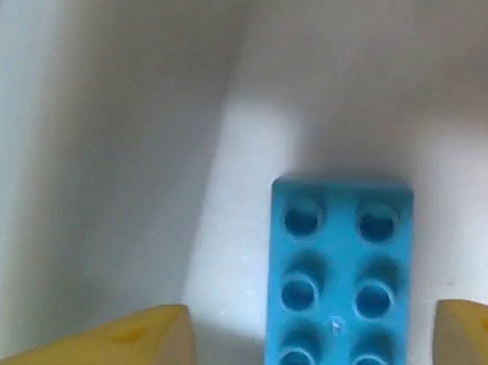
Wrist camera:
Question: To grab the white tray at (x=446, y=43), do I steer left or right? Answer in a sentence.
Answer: The white tray at (x=446, y=43) is positioned to the gripper's right.

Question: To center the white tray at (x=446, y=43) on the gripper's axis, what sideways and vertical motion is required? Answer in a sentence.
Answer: It's 3.5 centimetres right and 2.8 centimetres up in the gripper's frame.

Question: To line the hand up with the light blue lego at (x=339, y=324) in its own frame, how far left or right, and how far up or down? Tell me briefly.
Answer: The gripper should go 0.6 centimetres right and 2.0 centimetres down.

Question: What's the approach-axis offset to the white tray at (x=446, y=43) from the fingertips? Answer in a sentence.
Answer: The remaining forward travel before the fingers are even with the white tray at (x=446, y=43) is 6.6 centimetres.

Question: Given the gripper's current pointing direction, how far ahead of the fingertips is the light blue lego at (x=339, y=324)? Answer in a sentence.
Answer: The fingertips would draw level with the light blue lego at (x=339, y=324) after a forward move of 2.1 centimetres.

